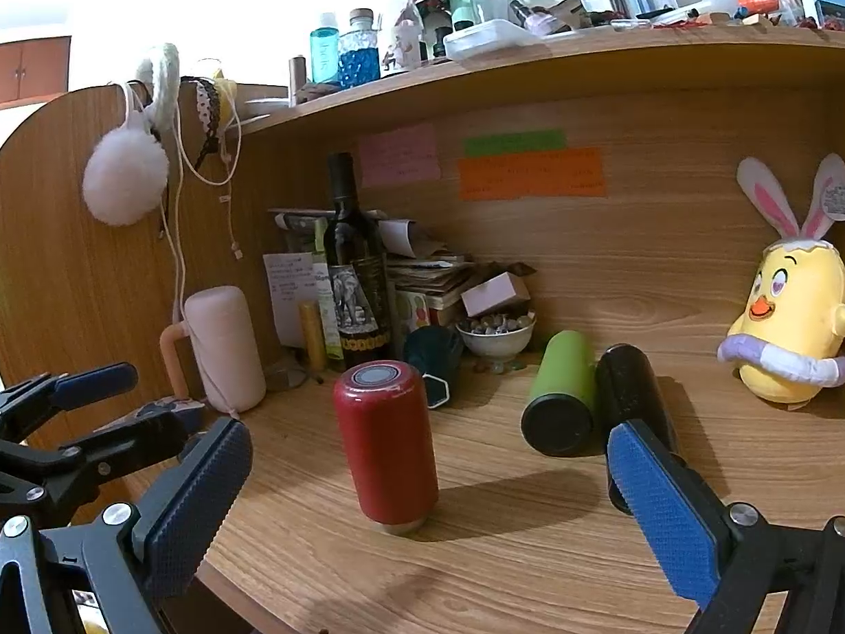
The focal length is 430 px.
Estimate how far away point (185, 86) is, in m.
0.45
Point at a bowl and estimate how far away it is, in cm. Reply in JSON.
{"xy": [499, 346], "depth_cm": 53.7}
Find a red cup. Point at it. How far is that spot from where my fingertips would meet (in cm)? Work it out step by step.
Where the fingertips would meet: pixel (430, 422), depth ≈ 12.9 cm
Red cup: pixel (380, 402), depth ≈ 24.9 cm
Ahead = object depth − fingertip depth = 24.9 − 12.9 = 12.0 cm
Right of the fingertips ≈ -2.9 cm
Down from the fingertips ≈ 2.1 cm
Straight-line distance = √(ahead² + right² + down²) = √(12.0² + (-2.9)² + 2.1²) = 12.5 cm
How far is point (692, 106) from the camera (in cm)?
40.4
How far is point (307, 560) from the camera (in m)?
0.26
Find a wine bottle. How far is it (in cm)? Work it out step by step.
Pixel: (354, 247)
Edge pixels: (327, 262), (384, 252)
Size in the image = √((384 − 327)² + (262 − 252)²) = 58 px
Actual size ≈ 7.1 cm
Distance = focal length × actual size ÷ size in the image = 430 × 7.1 ÷ 58 = 52.6 cm
